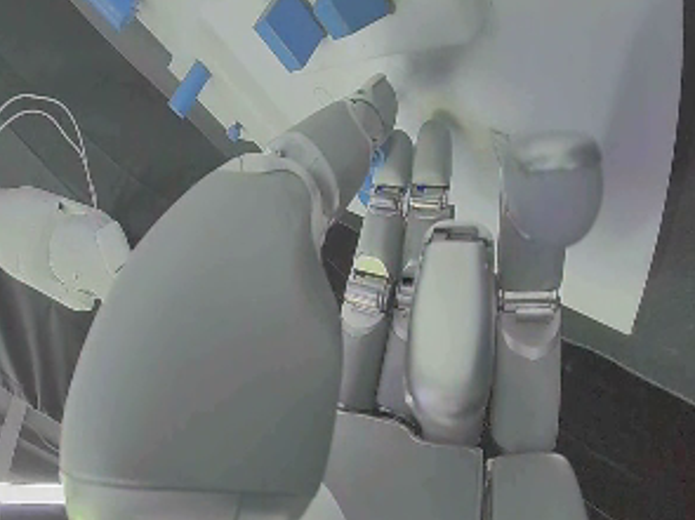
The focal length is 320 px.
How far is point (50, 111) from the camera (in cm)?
81.5
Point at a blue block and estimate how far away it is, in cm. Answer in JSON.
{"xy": [290, 29], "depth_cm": 10.9}
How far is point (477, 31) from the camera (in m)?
0.07
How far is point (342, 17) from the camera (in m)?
0.08
